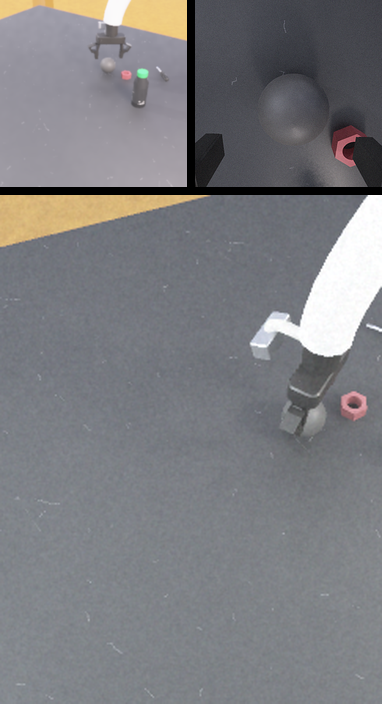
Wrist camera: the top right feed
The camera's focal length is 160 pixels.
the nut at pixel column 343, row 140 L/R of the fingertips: right
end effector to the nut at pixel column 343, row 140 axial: 1.8 inches
